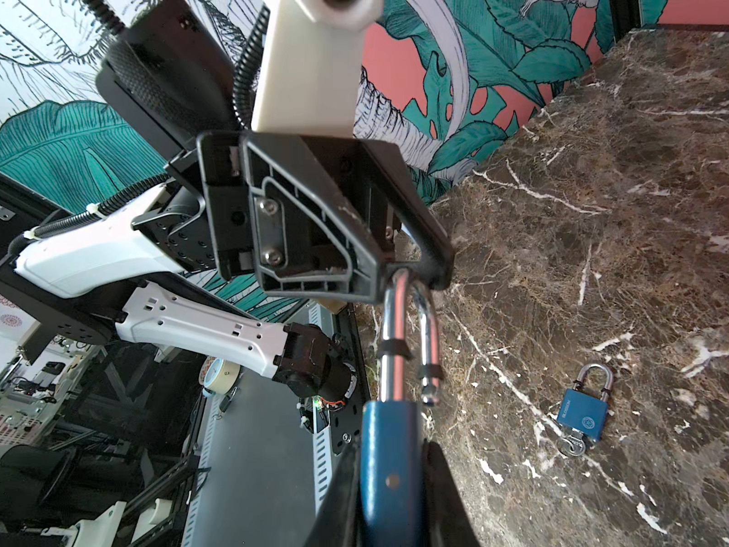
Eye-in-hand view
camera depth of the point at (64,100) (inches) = 20.6
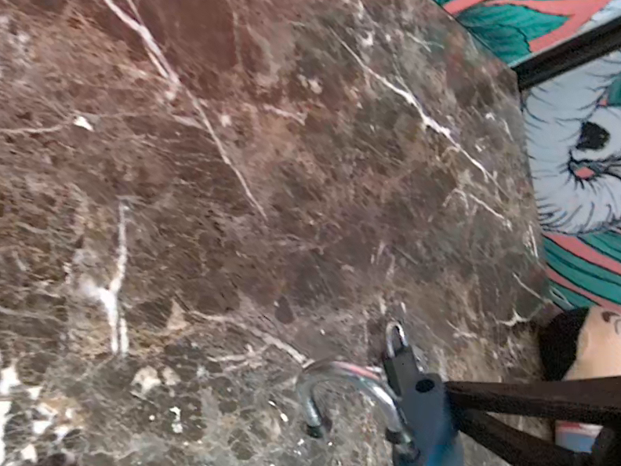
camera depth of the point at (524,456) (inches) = 8.7
